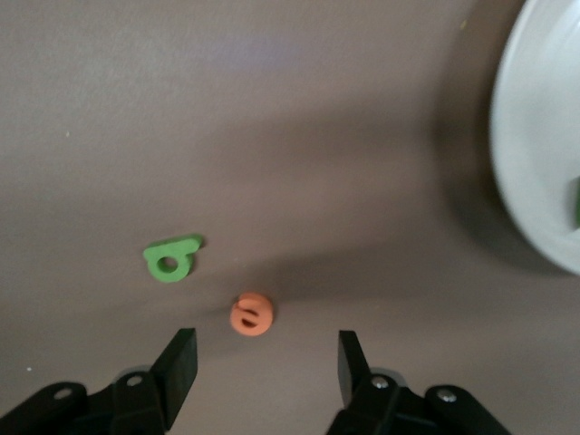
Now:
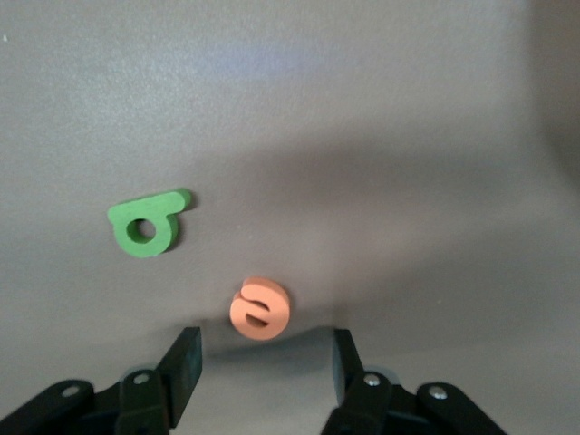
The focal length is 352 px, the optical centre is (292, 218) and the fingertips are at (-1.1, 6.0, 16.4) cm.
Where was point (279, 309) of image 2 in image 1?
[265, 314]
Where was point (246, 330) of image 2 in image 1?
[242, 330]
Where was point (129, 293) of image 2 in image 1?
[157, 306]
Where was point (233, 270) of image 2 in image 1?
[232, 288]
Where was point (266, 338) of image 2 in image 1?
[256, 334]
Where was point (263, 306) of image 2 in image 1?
[253, 313]
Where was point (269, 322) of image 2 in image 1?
[258, 323]
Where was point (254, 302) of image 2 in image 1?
[247, 310]
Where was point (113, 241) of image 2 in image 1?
[147, 272]
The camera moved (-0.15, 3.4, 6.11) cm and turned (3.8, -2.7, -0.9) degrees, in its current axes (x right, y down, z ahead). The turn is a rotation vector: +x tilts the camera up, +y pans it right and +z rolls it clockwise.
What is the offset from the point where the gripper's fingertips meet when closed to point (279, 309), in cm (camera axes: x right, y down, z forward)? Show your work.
Match in image 1: (265, 314)
Lens distortion: small
With the camera's turn undone = (265, 314) rotated by (-3.8, 2.7, 0.9) degrees = (280, 339)
Parallax in y = 339 - 309 = 30 px
Pixels from centre = 339 - 218 = 121 px
Depth = (focal length * move down - pixels from centre * move ahead) / parallax = (352 * 3.4 - 121 * 6.11) / 30 = (1196.8 - 739.31) / 30 = 457.49 / 30 = 15.2 cm
Right of the camera = (x - centre x) * depth / focal length = (279 - 292) * 15.2 / 352 = -0.6 cm
Down from the camera = (y - centre y) * depth / focal length = (309 - 218) * 15.2 / 352 = 3.9 cm
Offset = (right, down, depth) - fingertips = (-0.6, 3.9, 15.2) - (-1.1, 6.0, 16.4) = (0.5, -2.1, -1.2) cm
Between the fingers? no
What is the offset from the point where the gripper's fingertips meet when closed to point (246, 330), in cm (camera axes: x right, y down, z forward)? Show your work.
Match in image 1: (242, 330)
Lens distortion: small
With the camera's turn undone = (242, 330) rotated by (-3.8, 2.7, 0.9) degrees = (256, 355)
Parallax in y = 355 - 330 = 25 px
Pixels from centre = 355 - 218 = 137 px
Depth = (focal length * move down - pixels from centre * move ahead) / parallax = (352 * 3.4 - 137 * 6.11) / 25 = (1196.8 - 837.07) / 25 = 359.73 / 25 = 14.4 cm
Right of the camera = (x - centre x) * depth / focal length = (246 - 292) * 14.4 / 352 = -1.9 cm
Down from the camera = (y - centre y) * depth / focal length = (330 - 218) * 14.4 / 352 = 4.6 cm
Offset = (right, down, depth) - fingertips = (-1.9, 4.6, 14.4) - (-1.1, 6.0, 16.4) = (-0.8, -1.4, -2.0) cm
Between the fingers? maybe
